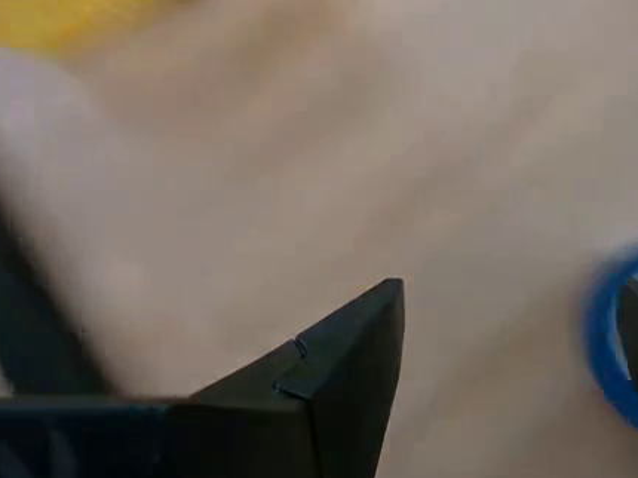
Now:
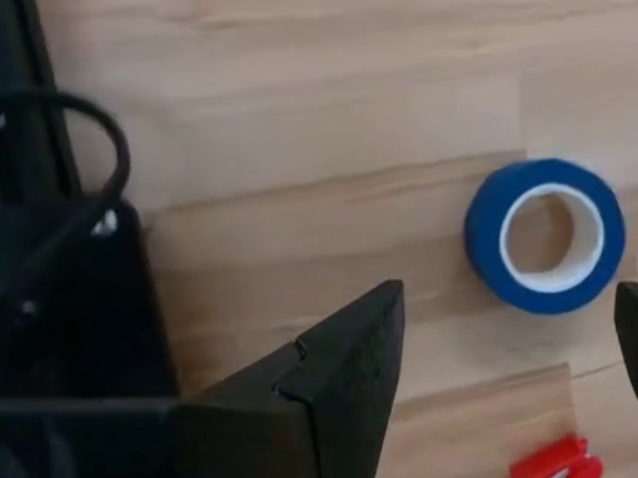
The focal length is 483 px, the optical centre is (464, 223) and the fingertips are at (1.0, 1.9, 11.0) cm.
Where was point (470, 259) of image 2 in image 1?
[598, 380]
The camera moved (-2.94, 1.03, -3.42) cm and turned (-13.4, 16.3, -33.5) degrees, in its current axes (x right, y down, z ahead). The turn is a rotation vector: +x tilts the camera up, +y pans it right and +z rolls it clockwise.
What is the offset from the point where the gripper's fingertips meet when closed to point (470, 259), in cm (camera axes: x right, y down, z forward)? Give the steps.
Match in image 1: (598, 380)
Lens distortion: small
Without the rotation = (598, 380) rotated by (13.4, -16.3, 33.5) degrees = (391, 272)
Shift in x = 391 - 470 = -79 px
Pixels from centre = 391 - 464 = -73 px
Depth = (focal length * move right - pixels from centre * move ahead) / shift = (483 * (-2.94) - (-73) * (-3.42)) / (-79) = (-1420.02 - 249.66) / (-79) = -1669.68 / (-79) = 21.1 cm
Right of the camera = (x - centre x) * depth / focal length = (470 - 464) * 21.1 / 483 = 0.3 cm
Down from the camera = (y - centre y) * depth / focal length = (259 - 223) * 21.1 / 483 = 1.6 cm
Offset = (right, down, depth) - fingertips = (0.3, 1.6, 21.1) - (1.0, 1.9, 11.0) = (-0.7, -0.3, 10.1) cm
Between the fingers? no
